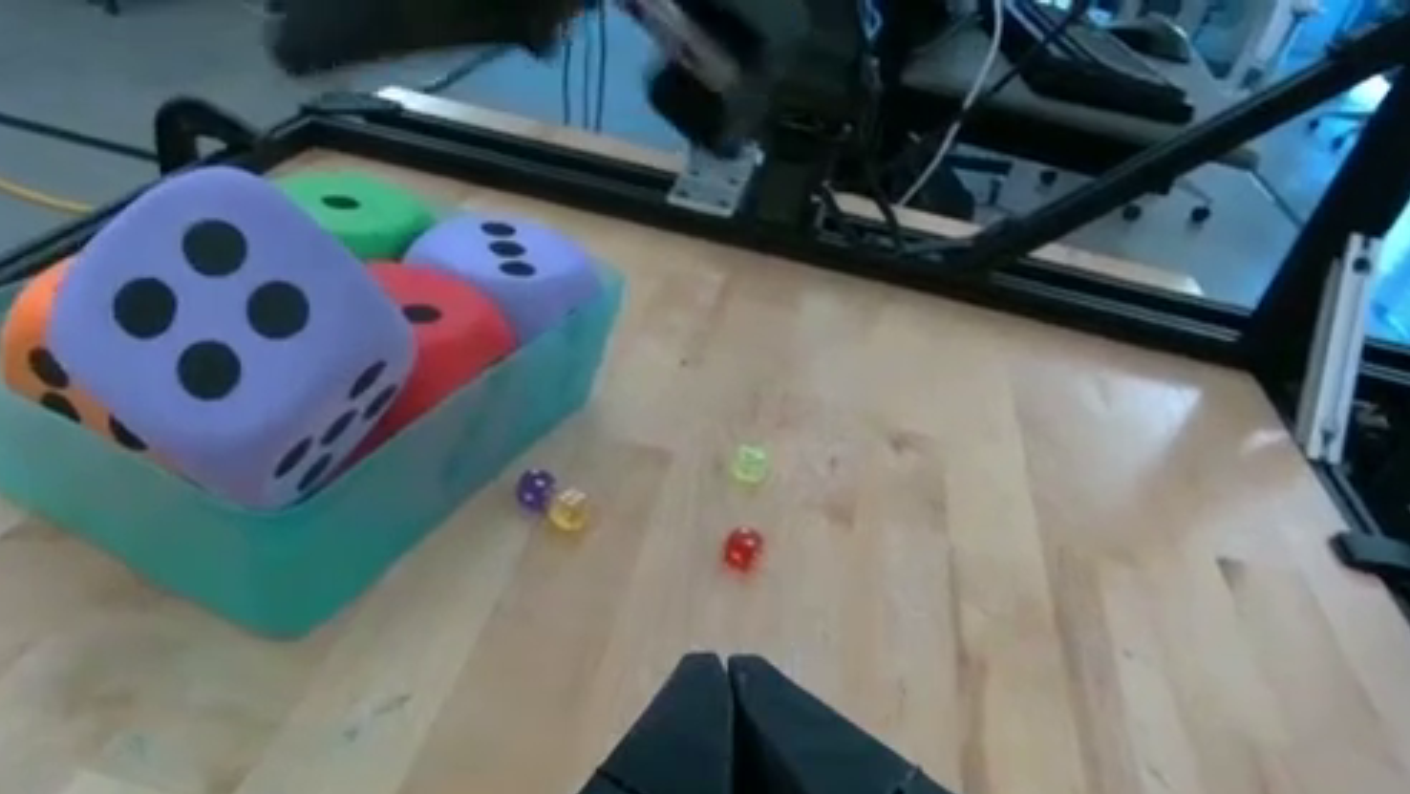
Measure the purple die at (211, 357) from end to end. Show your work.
True size ≈ 8.4 cm
Opposite edges: (144, 437), (319, 232)
Size in the image = √((319 − 144)² + (437 − 232)²) = 270 px
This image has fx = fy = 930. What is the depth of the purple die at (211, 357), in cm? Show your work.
Distance from the camera = focal length × true size / size in the image = 930 × 8.4 / 270 = 28.9 cm
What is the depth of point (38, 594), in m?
0.338
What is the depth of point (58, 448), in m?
0.325
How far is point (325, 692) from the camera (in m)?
0.326
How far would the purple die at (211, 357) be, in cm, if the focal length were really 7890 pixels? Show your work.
Distance from the camera = focal length × true size / size in the image = 7890 × 8.4 / 270 = 245.5 cm
